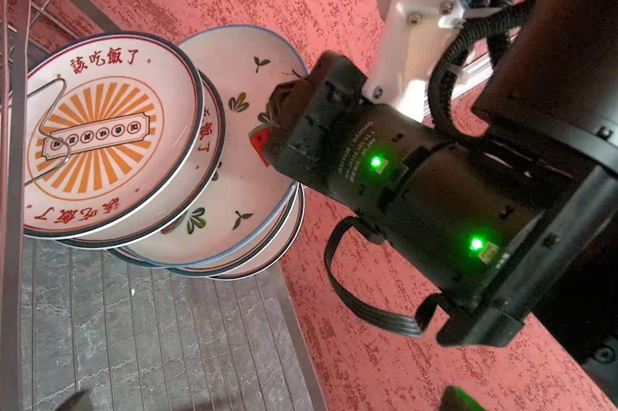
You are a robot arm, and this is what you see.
### If I want the jaws centered on the sunburst plates at x=102, y=137 vertically in the wrist view, how far up or down do I go? Give it in cm.
It's 1.2 centimeters up.

### From the camera, how far is the sunburst plates at x=102, y=137? Give it in cm.
27.2 centimeters or so.

### Could you tell me how far to the left or right the sunburst plates at x=102, y=137 is from the fingers? Give it in cm.
Roughly 12.7 centimeters left.

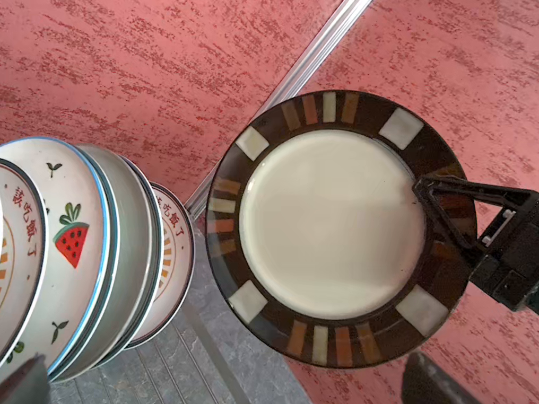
### From the camera, how far is the watermelon-printed white plate at x=72, y=234? Give it in cm.
29.3 centimeters or so.

### Could you tell me how far to the left or right the round brown-rimmed beige plate at x=325, y=230 is from the fingers? Give it in cm.
Roughly 9.0 centimeters right.

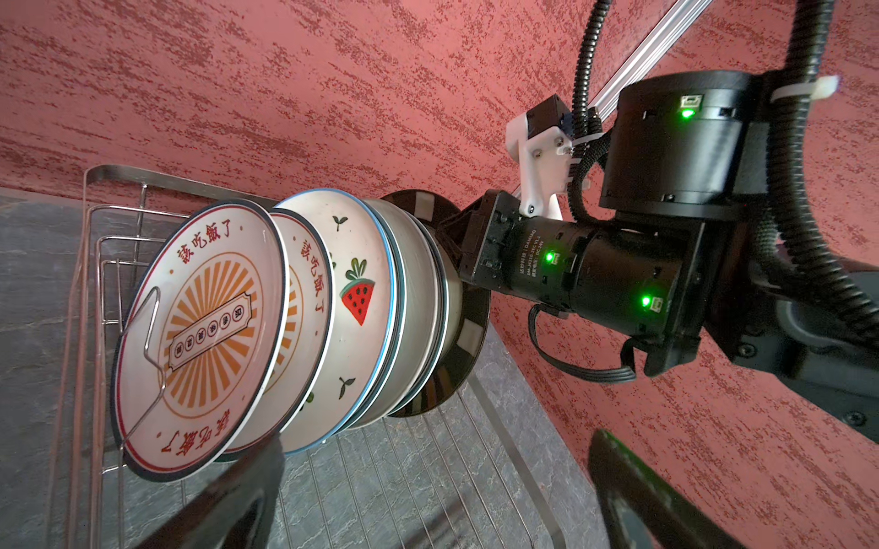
### From the camera, how far is the watermelon plate at x=356, y=294? Give it in cm.
24.6 centimeters or so.

### Could you tell me how far to the left or right the orange-sunburst plate at x=204, y=333 is from the fingers? Give it in cm.
Roughly 16.8 centimeters left.

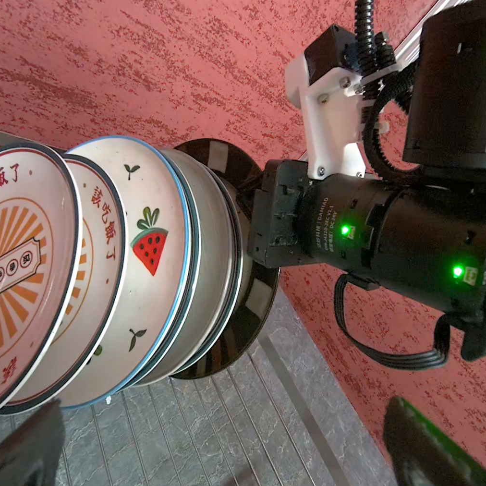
### From the camera, how far is the watermelon plate at x=150, y=246? Give it in cm.
24.8 centimeters or so.

### Could you tell me how far to the left or right the watermelon plate at x=150, y=246 is from the fingers? Give it in cm.
Roughly 5.6 centimeters left.

